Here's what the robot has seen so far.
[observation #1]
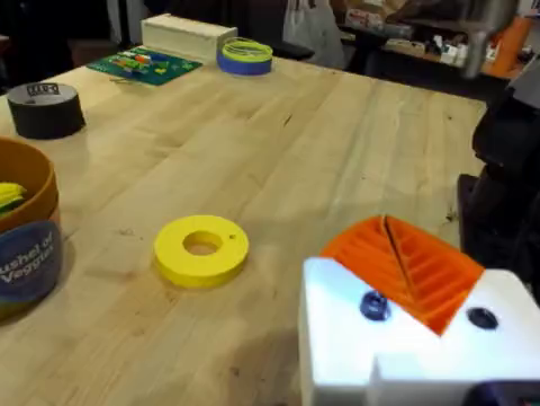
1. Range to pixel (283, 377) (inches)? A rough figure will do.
12 inches
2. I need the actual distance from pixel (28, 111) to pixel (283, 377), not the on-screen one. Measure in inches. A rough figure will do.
18 inches
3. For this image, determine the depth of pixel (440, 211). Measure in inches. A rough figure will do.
20 inches
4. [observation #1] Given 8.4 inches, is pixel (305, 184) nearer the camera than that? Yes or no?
no
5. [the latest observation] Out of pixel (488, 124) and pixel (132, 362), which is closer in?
pixel (132, 362)
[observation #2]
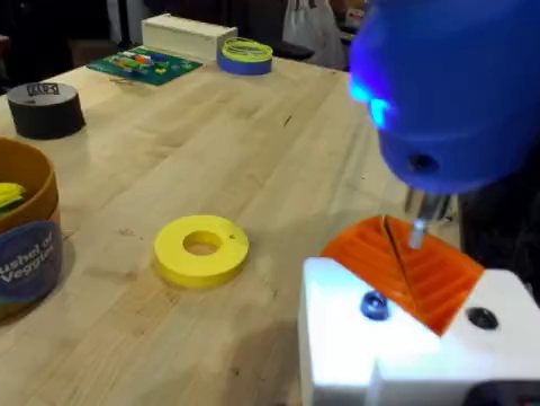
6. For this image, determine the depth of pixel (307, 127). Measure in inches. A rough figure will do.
27 inches
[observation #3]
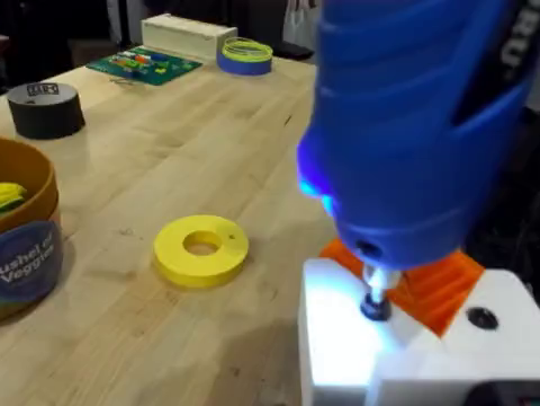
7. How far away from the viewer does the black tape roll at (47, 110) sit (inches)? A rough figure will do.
21 inches
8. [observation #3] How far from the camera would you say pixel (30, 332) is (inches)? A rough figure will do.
12 inches
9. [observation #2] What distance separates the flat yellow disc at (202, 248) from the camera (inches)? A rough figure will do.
16 inches
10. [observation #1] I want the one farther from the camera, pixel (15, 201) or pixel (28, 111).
pixel (28, 111)
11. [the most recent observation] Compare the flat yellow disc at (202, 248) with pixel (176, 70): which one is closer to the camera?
the flat yellow disc at (202, 248)
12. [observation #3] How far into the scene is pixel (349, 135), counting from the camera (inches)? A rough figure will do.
4 inches
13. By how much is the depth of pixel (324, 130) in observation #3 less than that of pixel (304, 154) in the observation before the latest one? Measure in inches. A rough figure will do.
19 inches
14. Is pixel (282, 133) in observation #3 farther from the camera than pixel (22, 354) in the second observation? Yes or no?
yes
